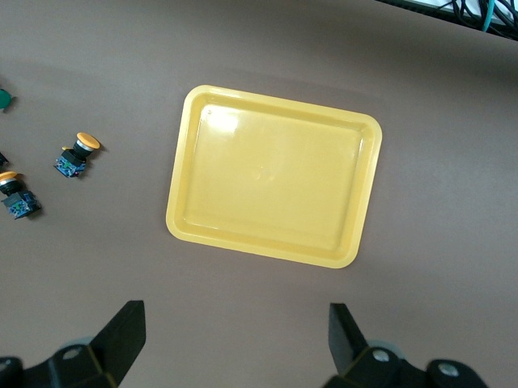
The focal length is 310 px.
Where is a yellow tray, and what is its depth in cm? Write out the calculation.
Position in the image: (273, 173)
Opposite edges: (175, 159), (369, 195)
Apparent span = sqrt((369 - 175)^2 + (195 - 159)^2) = 197 px
Actual span: about 33.6 cm
Depth = focal length * actual span / apparent span = 310 * 33.6 / 197 = 52.9 cm
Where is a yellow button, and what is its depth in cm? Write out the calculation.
Position in the image: (87, 139)
Opposite edges: (78, 133), (98, 147)
Apparent span = sqrt((98 - 78)^2 + (147 - 133)^2) = 24 px
Actual span: about 4.0 cm
Depth = focal length * actual span / apparent span = 310 * 4.0 / 24 = 51.7 cm
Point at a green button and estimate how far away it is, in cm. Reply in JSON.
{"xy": [6, 101], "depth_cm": 54.4}
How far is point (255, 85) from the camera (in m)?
0.54
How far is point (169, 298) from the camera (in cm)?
57.7
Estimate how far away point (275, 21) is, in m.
0.53
